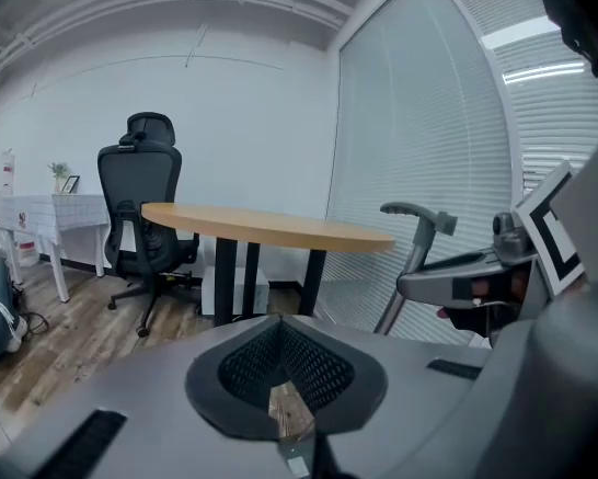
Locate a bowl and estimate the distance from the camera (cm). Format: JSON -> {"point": null, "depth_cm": null}
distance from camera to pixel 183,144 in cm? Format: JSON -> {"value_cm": 95.6}
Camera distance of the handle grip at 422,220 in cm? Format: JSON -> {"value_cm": 15.0}
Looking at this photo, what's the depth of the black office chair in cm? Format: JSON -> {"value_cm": 56.5}
